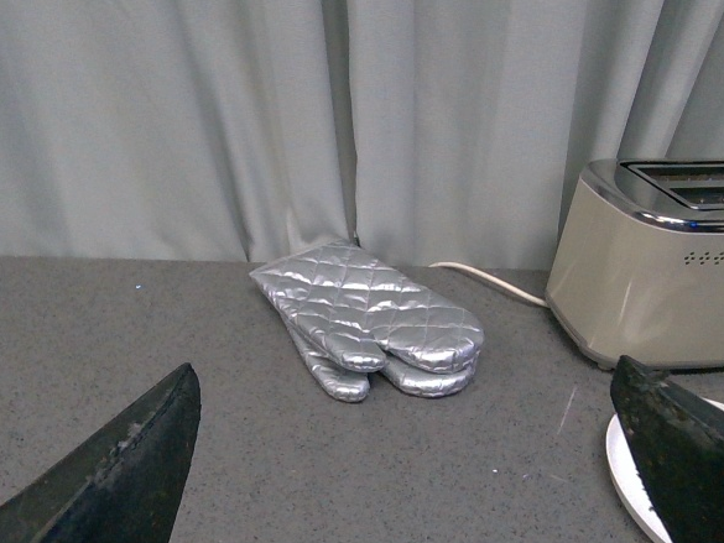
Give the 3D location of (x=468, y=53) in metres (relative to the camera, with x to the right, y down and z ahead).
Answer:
(0.117, -0.240, 0.551)

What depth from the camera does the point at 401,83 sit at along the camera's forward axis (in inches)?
21.81

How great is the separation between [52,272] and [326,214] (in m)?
0.372

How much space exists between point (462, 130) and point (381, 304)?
0.232 meters

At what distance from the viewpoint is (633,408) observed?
0.091m

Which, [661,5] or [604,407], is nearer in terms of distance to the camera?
[604,407]

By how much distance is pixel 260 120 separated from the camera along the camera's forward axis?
1.945ft

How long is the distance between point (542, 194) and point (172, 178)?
466 millimetres

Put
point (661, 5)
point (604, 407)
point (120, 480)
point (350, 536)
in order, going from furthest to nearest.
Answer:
point (661, 5)
point (604, 407)
point (350, 536)
point (120, 480)

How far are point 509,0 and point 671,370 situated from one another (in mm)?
425

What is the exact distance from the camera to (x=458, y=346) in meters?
0.473

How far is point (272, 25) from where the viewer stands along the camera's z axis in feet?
1.707

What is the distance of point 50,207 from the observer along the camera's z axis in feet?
2.102

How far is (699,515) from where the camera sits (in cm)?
7.7

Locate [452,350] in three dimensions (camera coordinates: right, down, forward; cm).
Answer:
(8.6, 7.5, 46.9)

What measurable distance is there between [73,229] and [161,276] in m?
0.141

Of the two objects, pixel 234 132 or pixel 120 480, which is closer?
pixel 120 480

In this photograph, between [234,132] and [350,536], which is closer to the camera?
[350,536]

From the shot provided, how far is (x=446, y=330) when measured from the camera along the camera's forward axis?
1.621 feet

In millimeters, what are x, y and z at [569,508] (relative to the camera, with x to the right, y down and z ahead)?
(162, 185, 380)

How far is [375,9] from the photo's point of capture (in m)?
0.511

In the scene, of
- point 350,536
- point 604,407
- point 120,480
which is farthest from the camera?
point 604,407

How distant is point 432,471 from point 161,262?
0.468 m
